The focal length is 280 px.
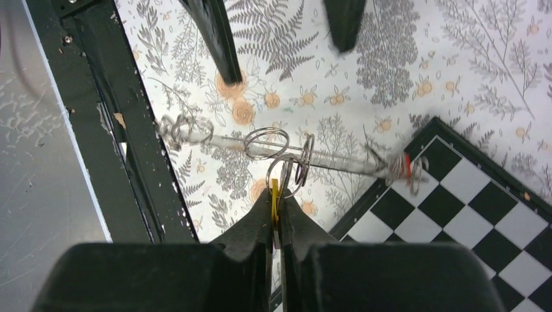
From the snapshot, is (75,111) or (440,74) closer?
(440,74)

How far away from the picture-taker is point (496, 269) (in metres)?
0.29

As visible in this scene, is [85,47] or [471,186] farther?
[85,47]

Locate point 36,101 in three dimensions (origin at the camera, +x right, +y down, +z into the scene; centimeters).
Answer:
(-34.5, -8.3, 39.7)

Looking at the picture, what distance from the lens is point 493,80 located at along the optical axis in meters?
0.30

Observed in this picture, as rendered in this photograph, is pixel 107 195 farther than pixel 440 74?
Yes

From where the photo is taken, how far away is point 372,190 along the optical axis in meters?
0.31

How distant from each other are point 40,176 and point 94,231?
0.380ft

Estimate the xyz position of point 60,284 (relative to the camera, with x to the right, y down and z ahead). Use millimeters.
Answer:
(-24, 14, 31)

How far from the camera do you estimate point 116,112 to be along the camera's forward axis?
38.0 cm

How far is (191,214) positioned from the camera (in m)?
0.37

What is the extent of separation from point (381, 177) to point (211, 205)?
21.1 centimetres

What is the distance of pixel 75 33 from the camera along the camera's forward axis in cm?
37.7

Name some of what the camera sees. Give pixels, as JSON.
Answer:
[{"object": "yellow key", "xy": [275, 190]}, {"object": "keyring", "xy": [304, 160]}]

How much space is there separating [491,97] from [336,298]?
1.193 feet

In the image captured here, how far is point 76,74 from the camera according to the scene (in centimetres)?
38.2

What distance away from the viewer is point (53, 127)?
395 millimetres

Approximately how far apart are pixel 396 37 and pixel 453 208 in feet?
0.65
